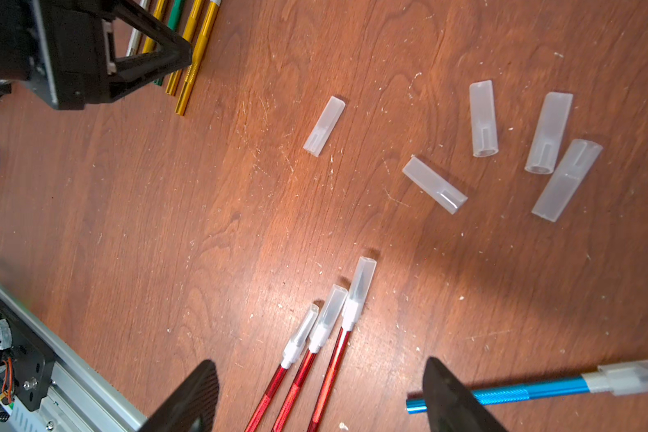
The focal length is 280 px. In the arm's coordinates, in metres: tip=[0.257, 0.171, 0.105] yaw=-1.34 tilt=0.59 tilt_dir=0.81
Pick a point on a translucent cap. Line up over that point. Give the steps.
Translucent cap: pixel (366, 266)
Going straight down, the gripper lands at: (374, 301)
Error right in the picture ≈ -0.004 m
Error up in the picture ≈ 0.023 m
Picture right, in the arm's axes = (cos(yaw), sin(yaw)) = (cos(-1.34), sin(-1.34)) = (0.229, -0.973)
Picture up, in the arm's axes = (-sin(yaw), cos(yaw)) = (0.973, 0.229)
Move = error right × picture right + error up × picture up = -0.004 × (0.229, -0.973) + 0.023 × (0.973, 0.229) = (0.021, 0.009) m
New position = tip + move = (0.257, 0.171) + (0.021, 0.009) = (0.278, 0.180) m
Distance to move = √(0.021² + 0.009²) = 0.023 m
Lined up before the move (within 0.02 m)? 0.023 ≥ 0.02, so no
